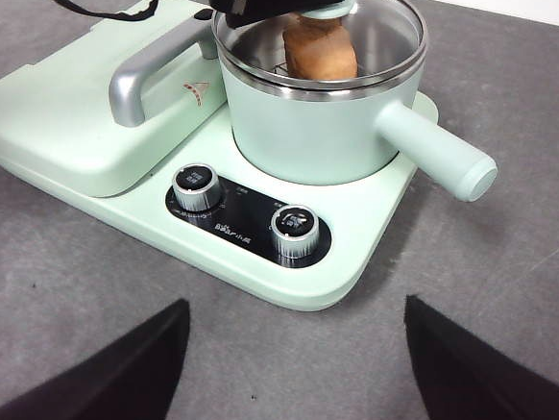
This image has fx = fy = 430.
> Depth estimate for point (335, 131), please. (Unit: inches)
11.7 inches
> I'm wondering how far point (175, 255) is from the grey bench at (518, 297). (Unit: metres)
0.264 metres
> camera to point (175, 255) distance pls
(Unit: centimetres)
32.7 centimetres
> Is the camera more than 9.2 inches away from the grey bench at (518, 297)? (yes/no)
yes
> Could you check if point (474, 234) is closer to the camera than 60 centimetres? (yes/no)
yes
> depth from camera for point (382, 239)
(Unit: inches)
14.5 inches
